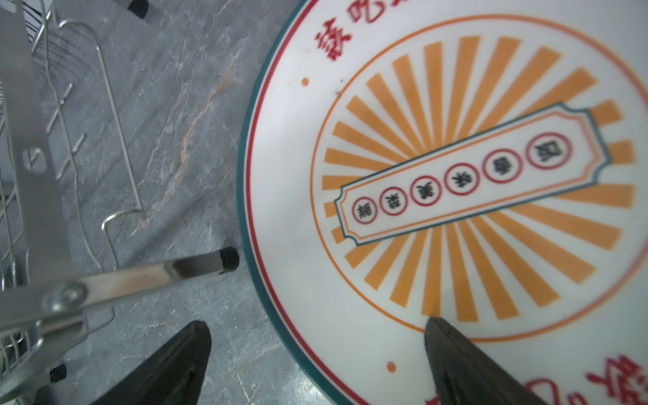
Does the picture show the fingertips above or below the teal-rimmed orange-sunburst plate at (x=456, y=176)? below
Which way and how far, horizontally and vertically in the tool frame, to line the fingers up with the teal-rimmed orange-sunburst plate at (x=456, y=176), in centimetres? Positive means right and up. [+6.0, +5.4]
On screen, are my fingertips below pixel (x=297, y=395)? no
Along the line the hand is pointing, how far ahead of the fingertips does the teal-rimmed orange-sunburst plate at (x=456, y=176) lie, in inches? 1.1
